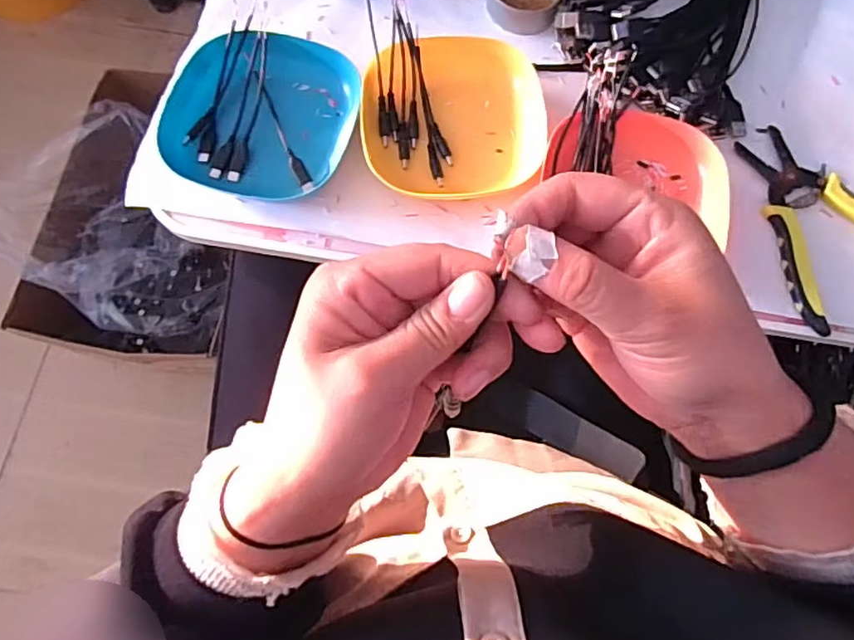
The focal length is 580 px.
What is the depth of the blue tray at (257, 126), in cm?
44.7
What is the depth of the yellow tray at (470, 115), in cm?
45.7
